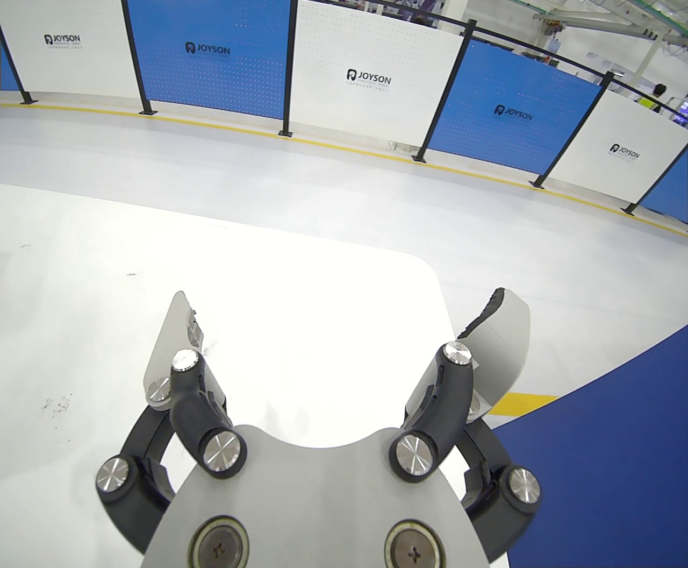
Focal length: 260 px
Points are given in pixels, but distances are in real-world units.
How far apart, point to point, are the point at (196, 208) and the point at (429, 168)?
216.2 cm
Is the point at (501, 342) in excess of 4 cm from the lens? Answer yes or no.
Yes
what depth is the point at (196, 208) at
157.3 cm
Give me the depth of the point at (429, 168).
255.1 cm
